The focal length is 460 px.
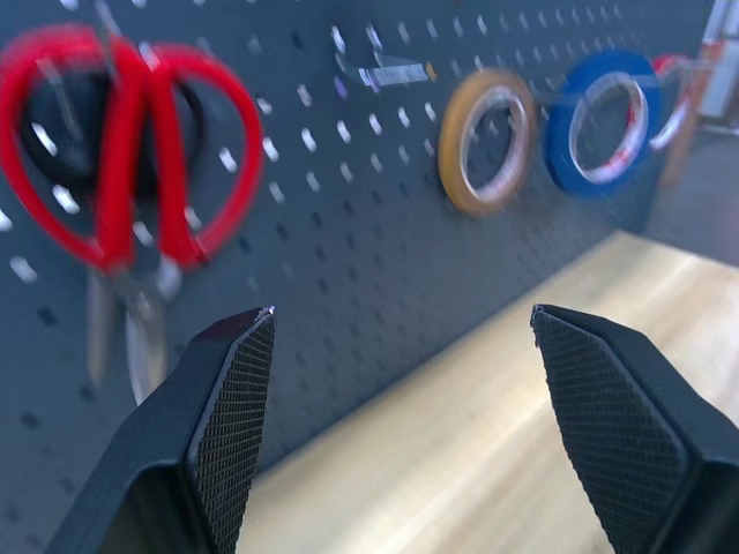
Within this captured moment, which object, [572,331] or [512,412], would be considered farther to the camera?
[512,412]

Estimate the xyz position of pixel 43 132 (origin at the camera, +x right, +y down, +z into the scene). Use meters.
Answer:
(-0.105, -0.048, 0.146)

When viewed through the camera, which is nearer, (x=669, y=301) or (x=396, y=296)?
(x=396, y=296)

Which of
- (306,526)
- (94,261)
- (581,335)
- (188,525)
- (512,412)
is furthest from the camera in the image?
(512,412)

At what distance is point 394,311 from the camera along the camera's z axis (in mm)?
360

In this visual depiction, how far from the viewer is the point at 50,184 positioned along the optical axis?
6.37 inches

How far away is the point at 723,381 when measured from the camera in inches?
14.38

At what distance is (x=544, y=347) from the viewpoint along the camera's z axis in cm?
10.3

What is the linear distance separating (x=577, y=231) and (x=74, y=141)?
0.53 metres

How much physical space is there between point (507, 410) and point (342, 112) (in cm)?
25.1

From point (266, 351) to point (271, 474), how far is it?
26.2cm

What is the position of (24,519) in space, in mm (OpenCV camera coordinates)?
(-169, 119, 222)

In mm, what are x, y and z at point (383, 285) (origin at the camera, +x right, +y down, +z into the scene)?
(12, 5, 338)

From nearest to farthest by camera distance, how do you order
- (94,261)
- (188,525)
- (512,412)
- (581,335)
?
(188,525)
(581,335)
(94,261)
(512,412)

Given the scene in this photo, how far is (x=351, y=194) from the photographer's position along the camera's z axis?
273 mm

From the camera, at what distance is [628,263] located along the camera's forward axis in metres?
0.52

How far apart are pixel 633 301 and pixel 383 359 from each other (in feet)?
0.90

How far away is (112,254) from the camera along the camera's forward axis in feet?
0.54

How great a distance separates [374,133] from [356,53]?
0.04 m

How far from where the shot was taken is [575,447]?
8.6cm

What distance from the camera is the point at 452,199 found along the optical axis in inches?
13.00

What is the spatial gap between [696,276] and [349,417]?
1.362ft

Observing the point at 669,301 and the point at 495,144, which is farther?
the point at 669,301
